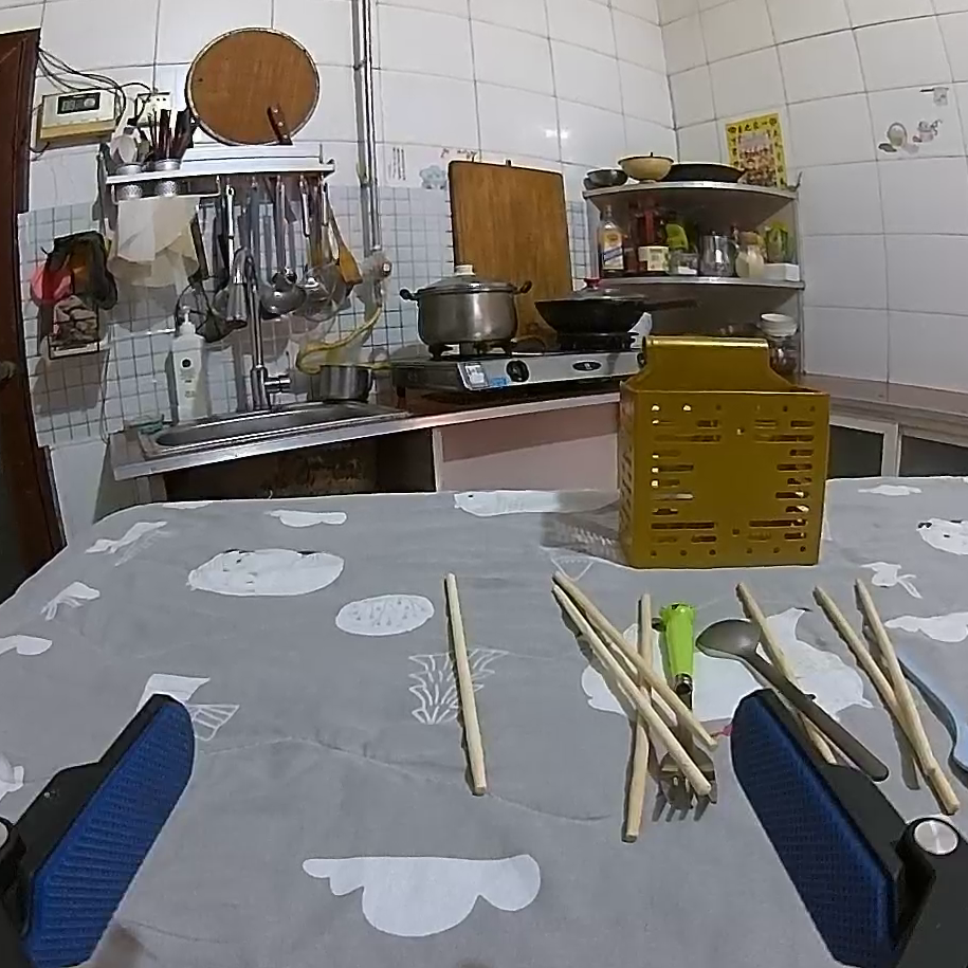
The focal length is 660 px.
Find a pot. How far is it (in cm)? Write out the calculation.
Pixel: (467, 310)
Edges: (417, 312), (517, 302)
Span in pixels = √((517 − 417)² + (312 − 302)²) = 100 px
Physical span ≈ 24.3 cm
Depth = focal length × physical span ÷ span in pixels = 660 × 24.3 ÷ 100 = 160.4 cm
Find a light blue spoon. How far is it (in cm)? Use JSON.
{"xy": [962, 733], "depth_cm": 22.4}
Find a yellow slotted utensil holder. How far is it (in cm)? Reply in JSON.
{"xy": [726, 469], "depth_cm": 43.6}
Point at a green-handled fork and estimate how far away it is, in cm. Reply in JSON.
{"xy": [678, 649], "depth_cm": 33.1}
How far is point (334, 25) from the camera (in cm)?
148.2
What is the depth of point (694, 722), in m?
0.258
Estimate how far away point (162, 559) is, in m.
0.506
